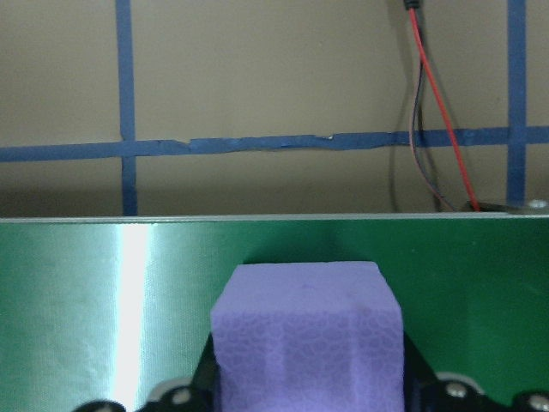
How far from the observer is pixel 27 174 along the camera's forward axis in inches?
10.64

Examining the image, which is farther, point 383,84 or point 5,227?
point 383,84

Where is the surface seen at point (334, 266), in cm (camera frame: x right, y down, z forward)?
(2.4, 2.6, 16.9)

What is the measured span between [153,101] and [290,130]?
0.297 ft

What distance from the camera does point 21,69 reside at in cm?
26.6

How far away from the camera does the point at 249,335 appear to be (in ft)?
0.422

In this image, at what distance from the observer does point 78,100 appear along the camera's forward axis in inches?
10.34

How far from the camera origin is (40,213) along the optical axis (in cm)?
27.1

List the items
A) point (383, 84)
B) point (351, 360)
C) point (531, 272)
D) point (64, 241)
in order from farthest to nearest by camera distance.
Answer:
point (383, 84) → point (64, 241) → point (531, 272) → point (351, 360)

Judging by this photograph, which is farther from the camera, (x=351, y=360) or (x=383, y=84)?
(x=383, y=84)

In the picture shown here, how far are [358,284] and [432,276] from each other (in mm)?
44

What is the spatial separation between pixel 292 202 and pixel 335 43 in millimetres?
101

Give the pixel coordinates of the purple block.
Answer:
(306, 339)

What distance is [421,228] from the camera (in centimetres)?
17.1

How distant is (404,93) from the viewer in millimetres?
238

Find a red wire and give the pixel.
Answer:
(443, 112)

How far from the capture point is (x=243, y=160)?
0.252 meters

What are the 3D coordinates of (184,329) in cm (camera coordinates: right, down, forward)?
(-4.4, 5.8, 18.5)
